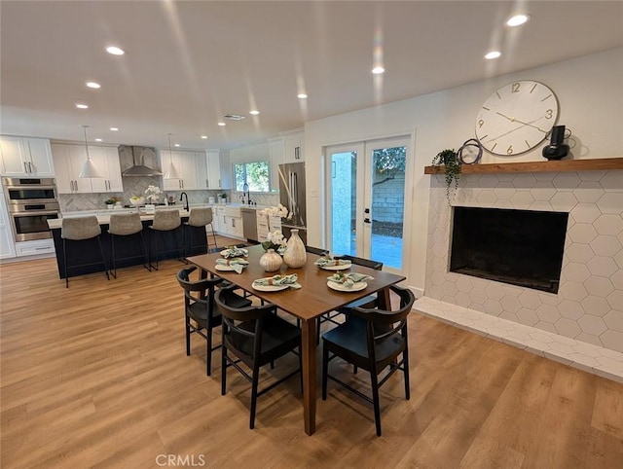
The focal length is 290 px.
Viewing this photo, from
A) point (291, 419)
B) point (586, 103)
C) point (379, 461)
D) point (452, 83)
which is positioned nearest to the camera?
point (379, 461)

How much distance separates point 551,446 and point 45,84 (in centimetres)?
494

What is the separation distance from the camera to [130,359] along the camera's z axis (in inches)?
100

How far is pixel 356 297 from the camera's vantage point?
6.16 feet

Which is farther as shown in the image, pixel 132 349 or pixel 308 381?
pixel 132 349

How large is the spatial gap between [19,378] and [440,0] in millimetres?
4016

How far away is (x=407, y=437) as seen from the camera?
1.74 m

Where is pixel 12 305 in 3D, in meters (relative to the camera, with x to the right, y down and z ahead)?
(-3.88, 0.91, 3.72)

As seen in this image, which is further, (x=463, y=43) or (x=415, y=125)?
(x=415, y=125)

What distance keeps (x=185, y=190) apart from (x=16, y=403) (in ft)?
22.0

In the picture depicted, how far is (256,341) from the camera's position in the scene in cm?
175

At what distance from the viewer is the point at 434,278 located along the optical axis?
352 centimetres

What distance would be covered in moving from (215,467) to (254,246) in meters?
2.09

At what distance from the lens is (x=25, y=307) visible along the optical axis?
363 centimetres

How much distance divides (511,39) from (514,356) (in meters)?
2.54

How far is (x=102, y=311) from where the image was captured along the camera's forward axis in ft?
11.5

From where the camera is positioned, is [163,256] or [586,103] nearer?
[586,103]

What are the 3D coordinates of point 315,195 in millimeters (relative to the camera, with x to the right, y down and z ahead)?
(74, -670, 4887)

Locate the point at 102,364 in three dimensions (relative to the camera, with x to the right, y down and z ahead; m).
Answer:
(-1.80, 1.12, 2.48)

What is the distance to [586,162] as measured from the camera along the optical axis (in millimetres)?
2326

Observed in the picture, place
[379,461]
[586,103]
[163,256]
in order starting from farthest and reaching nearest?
1. [163,256]
2. [586,103]
3. [379,461]

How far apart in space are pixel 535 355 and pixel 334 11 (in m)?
3.11

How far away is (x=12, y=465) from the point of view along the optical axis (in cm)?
160
